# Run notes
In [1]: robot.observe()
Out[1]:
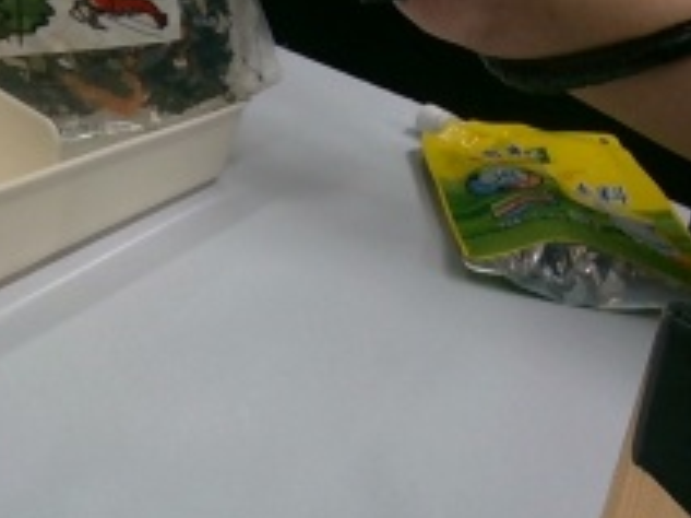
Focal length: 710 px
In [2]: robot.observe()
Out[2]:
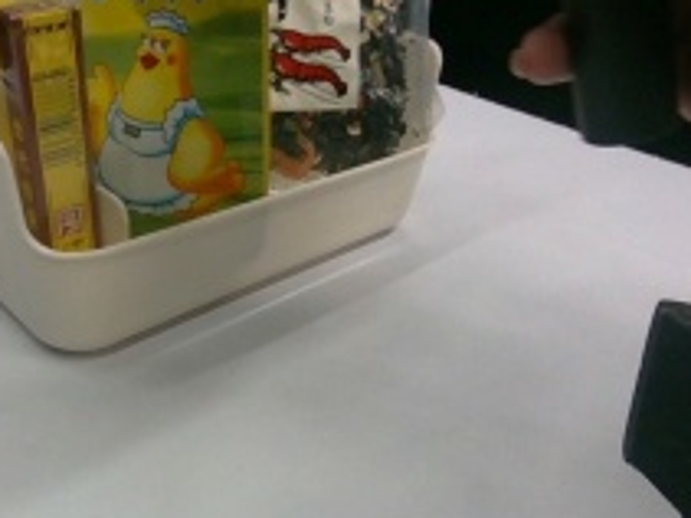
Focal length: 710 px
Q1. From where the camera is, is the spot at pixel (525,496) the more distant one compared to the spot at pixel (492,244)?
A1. no

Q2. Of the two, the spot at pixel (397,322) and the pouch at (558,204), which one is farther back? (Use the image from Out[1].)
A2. the pouch at (558,204)

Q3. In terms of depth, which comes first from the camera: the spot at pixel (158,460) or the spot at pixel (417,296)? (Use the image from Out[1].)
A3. the spot at pixel (158,460)

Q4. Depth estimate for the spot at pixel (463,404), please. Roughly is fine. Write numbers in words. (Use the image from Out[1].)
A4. two hundred eighty-eight millimetres

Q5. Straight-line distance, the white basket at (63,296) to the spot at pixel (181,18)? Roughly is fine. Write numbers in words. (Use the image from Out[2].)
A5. one hundred nine millimetres

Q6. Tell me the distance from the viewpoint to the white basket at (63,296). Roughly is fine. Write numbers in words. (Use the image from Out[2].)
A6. two hundred thirty-three millimetres

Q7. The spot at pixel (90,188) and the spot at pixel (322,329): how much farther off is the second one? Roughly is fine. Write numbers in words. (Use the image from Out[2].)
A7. sixty-two millimetres

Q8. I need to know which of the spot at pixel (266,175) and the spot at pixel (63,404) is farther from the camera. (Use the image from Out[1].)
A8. the spot at pixel (266,175)

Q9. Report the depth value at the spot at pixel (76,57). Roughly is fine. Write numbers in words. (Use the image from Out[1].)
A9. three hundred ten millimetres

